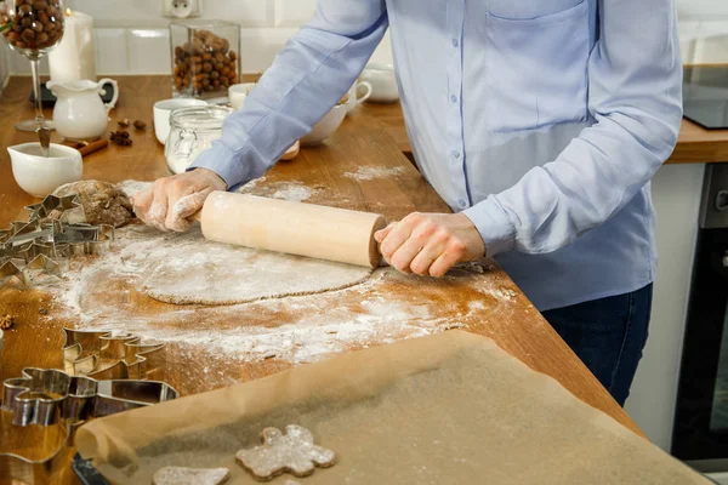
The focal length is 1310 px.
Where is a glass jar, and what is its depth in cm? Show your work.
Location: (204, 57)
Opposite edges: (197, 97), (210, 22)
Span in pixels = √((210 - 197)² + (97 - 22)²) = 76 px
Actual span ≈ 14.1 cm
Distance = focal length · actual span / span in pixels = 1310 · 14.1 / 76 = 243.0 cm
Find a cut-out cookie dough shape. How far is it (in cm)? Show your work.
Location: (285, 454)
Opposite edges: (235, 457), (333, 451)
Span in pixels = √((333 - 235)² + (457 - 451)²) = 98 px
Actual span ≈ 9.1 cm
Distance = focal length · actual span / span in pixels = 1310 · 9.1 / 98 = 121.6 cm
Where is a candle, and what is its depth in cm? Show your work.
Location: (74, 50)
Opposite edges: (67, 81), (80, 12)
Span in pixels = √((80 - 67)² + (81 - 12)²) = 70 px
Actual span ≈ 13.1 cm
Distance = focal length · actual span / span in pixels = 1310 · 13.1 / 70 = 245.2 cm
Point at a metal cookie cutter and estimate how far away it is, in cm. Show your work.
Location: (112, 355)
Opposite edges: (63, 349), (164, 363)
Span in pixels = √((164 - 63)² + (363 - 349)²) = 102 px
Actual span ≈ 10.8 cm
Distance = focal length · actual span / span in pixels = 1310 · 10.8 / 102 = 138.7 cm
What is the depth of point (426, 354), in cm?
136.5
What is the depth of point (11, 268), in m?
1.56
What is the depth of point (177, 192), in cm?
170.7
